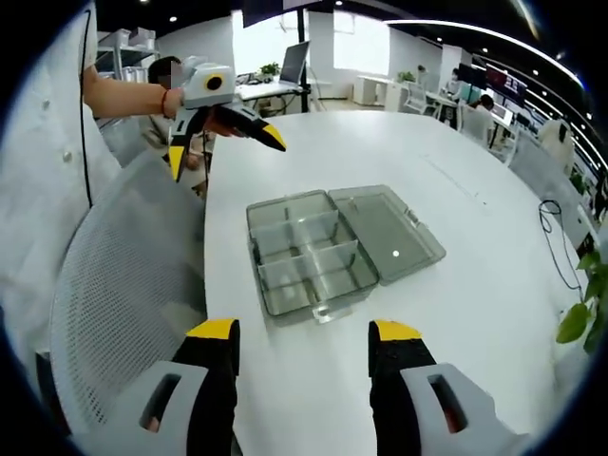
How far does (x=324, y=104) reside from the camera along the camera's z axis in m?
3.762

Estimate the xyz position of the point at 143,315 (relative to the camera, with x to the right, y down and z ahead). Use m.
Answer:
(-0.172, 0.089, 0.150)

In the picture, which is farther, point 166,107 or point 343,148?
point 343,148

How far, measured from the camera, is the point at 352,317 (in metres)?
0.205

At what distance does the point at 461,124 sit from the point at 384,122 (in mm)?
1697

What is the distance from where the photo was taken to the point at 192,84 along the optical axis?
0.169 metres

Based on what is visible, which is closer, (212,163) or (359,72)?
(212,163)

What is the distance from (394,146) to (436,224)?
12.65 inches

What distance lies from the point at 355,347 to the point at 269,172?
1.192ft

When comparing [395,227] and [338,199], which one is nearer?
[395,227]

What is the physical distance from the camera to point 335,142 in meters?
0.518

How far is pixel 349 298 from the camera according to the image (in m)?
0.178

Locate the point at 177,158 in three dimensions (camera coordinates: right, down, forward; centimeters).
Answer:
(-14.5, -8.5, 18.5)

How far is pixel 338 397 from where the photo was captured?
14.5cm

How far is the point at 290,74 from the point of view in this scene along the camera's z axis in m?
0.745

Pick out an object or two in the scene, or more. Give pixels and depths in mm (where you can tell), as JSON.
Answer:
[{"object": "grey mesh chair", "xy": [123, 303]}, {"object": "box", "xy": [310, 257], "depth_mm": 210}]

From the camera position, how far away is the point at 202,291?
0.256 m

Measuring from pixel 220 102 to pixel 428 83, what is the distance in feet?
14.864
